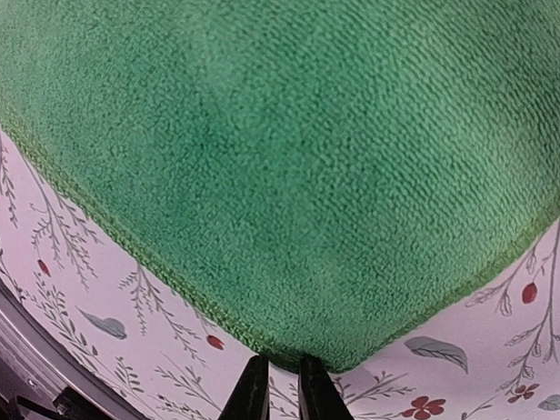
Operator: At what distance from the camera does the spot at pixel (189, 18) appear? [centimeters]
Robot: 6.1
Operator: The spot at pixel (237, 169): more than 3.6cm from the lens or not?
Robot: yes
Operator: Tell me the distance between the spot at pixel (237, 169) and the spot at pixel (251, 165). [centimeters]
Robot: 0.4
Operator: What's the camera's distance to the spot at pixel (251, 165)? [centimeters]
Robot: 7.4
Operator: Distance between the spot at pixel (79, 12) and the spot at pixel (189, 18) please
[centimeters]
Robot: 3.7
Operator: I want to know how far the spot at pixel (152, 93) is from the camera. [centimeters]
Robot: 7.0
